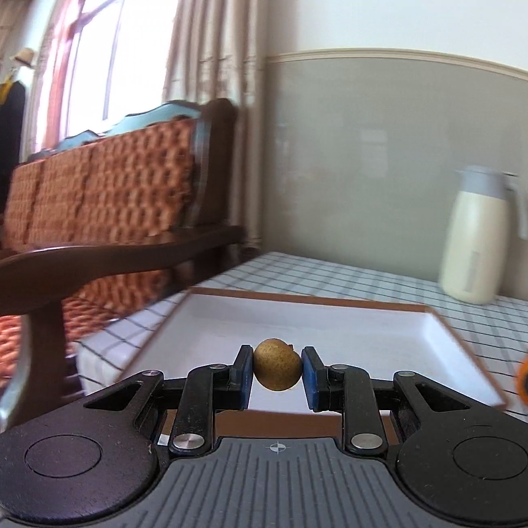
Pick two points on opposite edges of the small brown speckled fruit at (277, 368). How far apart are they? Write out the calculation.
True span ≈ 2.4 cm
Edge pixels: (277, 338), (277, 391)
Span in pixels = 391 - 338 = 53 px
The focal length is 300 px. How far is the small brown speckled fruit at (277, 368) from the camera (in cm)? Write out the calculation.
Depth = focal length · true span / span in pixels = 300 · 2.4 / 53 = 13.6 cm
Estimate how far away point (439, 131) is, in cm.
57.0
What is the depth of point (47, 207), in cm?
95.2
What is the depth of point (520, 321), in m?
0.441
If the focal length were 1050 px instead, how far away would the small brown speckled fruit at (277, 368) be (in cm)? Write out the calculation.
Depth = focal length · true span / span in pixels = 1050 · 2.4 / 53 = 47.5 cm
